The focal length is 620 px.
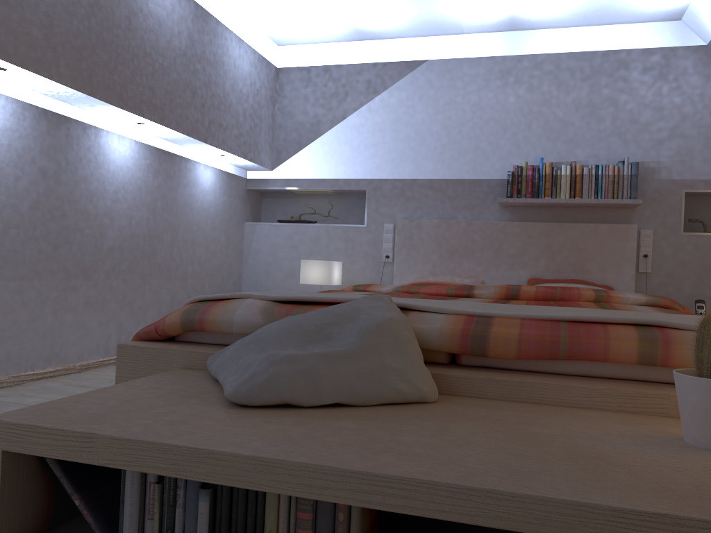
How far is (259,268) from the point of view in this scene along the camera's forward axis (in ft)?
16.3

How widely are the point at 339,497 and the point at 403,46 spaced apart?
428 cm

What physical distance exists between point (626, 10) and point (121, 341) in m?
3.80

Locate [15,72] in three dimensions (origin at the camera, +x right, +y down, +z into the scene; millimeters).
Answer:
(-1439, -821, 2606)

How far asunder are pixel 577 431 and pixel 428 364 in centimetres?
51

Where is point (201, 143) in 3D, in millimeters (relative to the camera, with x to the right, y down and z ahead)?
(-989, -792, 3958)

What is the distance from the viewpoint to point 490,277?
436 cm

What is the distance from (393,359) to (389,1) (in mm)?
3287

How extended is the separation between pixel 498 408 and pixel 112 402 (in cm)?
84

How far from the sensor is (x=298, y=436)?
3.56 feet

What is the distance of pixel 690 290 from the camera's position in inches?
161

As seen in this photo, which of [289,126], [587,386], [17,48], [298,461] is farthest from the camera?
[289,126]

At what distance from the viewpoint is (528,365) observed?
159 cm

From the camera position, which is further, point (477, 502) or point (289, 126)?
point (289, 126)

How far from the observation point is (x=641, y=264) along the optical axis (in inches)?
164

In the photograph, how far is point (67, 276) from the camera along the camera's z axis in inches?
124

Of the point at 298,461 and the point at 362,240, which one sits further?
the point at 362,240

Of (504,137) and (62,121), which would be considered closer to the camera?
(62,121)

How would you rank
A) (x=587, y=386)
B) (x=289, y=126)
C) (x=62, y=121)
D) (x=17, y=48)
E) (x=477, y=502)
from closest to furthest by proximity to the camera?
(x=477, y=502) → (x=587, y=386) → (x=17, y=48) → (x=62, y=121) → (x=289, y=126)

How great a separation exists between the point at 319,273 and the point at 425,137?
1.33 meters

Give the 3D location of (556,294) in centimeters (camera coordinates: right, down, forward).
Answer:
(107, 15, 327)

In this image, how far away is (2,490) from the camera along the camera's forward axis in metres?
1.11

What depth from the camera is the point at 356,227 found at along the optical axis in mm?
4757
